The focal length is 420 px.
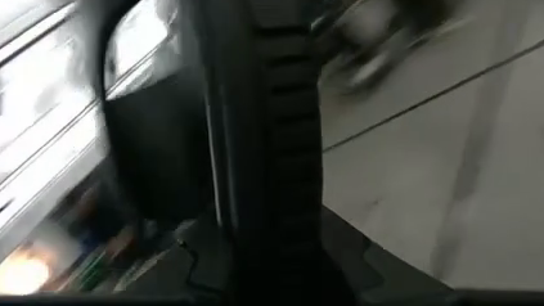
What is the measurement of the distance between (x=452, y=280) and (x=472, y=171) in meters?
0.724

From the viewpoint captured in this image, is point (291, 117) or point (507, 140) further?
point (507, 140)

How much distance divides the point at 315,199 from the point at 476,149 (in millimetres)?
2780

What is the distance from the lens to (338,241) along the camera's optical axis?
0.077m

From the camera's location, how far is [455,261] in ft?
6.899

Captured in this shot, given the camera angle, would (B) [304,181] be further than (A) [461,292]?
Yes

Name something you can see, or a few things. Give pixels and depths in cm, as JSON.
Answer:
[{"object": "black slide", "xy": [251, 239], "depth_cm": 7.5}]

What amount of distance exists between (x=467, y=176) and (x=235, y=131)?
2643 mm

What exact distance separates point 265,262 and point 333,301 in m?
0.013

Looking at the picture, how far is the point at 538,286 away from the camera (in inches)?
67.18

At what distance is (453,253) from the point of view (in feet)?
7.053

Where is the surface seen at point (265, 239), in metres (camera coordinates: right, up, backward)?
(-0.001, -0.015, -0.075)

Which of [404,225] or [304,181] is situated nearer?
[304,181]

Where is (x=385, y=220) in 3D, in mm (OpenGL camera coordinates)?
(708, -427, -2778)

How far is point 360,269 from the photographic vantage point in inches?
2.66

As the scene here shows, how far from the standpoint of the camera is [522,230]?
194.8 centimetres

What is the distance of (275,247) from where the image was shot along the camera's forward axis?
0.247 ft

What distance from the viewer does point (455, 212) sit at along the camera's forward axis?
2.341m
